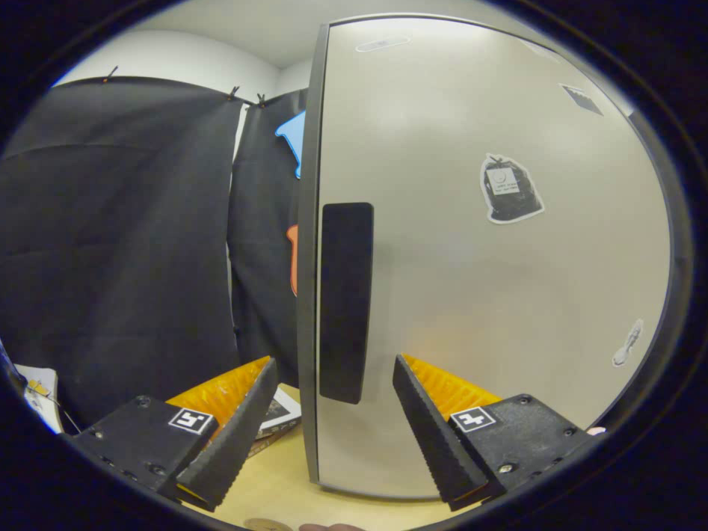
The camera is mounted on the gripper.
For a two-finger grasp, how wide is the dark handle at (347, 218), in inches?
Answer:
1.1
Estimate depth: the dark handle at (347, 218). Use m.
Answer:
0.124
